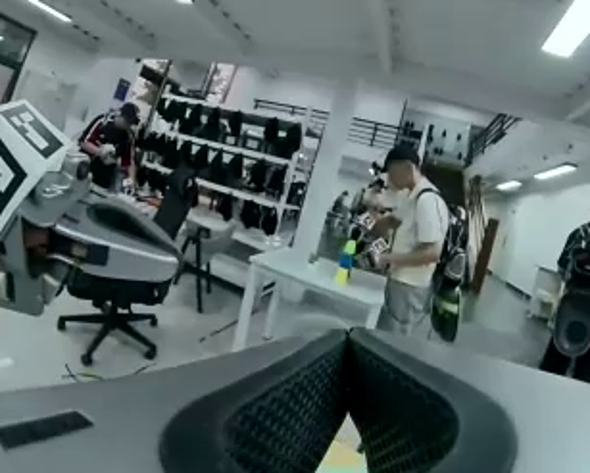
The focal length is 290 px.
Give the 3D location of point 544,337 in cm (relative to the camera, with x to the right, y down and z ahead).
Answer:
(277.1, 130.7, 257.5)

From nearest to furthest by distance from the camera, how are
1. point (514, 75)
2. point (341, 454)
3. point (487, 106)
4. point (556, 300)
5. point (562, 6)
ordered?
point (341, 454) → point (562, 6) → point (514, 75) → point (487, 106) → point (556, 300)

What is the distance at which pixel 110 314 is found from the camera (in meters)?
1.72

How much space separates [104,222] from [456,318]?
172.4 centimetres

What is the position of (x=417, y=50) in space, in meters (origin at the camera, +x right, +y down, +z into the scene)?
(1.168, -1.824, 2.314)

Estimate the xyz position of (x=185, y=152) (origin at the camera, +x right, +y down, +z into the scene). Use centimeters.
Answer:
(-121.4, -87.1, 307.5)

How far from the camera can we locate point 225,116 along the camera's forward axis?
288.5 centimetres

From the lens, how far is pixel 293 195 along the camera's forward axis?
302.2 centimetres

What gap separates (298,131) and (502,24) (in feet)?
6.52

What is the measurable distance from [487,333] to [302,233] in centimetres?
226.0

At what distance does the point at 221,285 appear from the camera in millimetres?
3075

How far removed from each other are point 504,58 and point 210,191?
3182 millimetres

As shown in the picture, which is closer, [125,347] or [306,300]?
[125,347]

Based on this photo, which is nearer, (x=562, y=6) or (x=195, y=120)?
(x=562, y=6)

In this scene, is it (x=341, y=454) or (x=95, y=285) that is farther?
(x=95, y=285)

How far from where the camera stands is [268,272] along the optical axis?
171.8cm

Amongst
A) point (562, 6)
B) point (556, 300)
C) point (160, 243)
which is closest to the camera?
point (160, 243)

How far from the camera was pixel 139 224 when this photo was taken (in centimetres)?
26.4

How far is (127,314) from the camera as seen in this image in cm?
182.2

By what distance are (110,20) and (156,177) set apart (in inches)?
100.03

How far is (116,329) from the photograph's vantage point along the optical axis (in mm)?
1847

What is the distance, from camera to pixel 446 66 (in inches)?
93.71

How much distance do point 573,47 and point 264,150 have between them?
8.573 feet
